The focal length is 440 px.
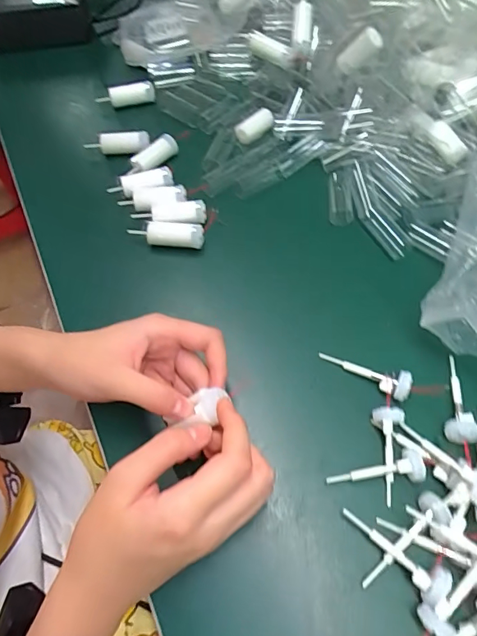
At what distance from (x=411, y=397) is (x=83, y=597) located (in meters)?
0.240

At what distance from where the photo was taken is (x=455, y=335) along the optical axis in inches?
13.09

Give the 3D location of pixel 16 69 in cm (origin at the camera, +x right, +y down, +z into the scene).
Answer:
(-28.6, -32.1, 56.4)

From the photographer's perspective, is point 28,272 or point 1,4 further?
point 28,272

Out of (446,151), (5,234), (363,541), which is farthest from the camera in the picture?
(5,234)

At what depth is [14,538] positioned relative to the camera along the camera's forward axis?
0.390 meters

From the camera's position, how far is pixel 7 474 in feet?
1.290

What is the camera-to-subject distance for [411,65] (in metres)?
0.459

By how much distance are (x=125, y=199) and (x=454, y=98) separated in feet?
1.093

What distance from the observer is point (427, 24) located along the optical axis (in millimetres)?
454

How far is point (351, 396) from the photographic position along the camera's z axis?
0.337m

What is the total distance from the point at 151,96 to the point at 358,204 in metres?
0.274

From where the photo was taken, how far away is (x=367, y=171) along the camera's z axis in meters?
0.418

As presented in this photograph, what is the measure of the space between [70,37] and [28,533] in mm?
588

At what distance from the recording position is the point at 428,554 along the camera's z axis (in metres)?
0.271

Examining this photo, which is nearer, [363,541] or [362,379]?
[363,541]

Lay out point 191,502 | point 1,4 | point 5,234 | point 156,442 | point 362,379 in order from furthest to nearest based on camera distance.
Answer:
point 5,234
point 1,4
point 362,379
point 156,442
point 191,502

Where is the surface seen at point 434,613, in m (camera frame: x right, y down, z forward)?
(0.110, 0.166, 0.245)

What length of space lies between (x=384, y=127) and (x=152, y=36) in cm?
31.3

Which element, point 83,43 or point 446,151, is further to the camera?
point 83,43

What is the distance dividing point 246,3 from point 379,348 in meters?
0.464

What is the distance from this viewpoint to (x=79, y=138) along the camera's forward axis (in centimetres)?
59.1

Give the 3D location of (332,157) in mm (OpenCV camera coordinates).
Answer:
(94, -161, 439)
